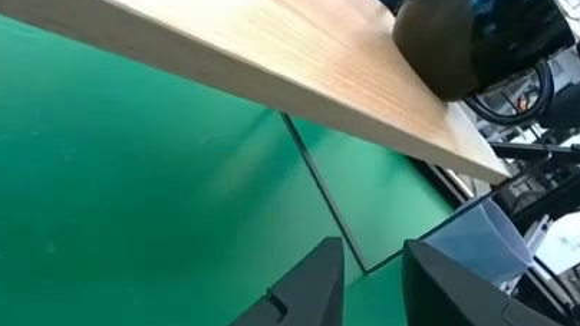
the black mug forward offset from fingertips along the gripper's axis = 20.5 centimetres
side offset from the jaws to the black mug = 8.0 centimetres right
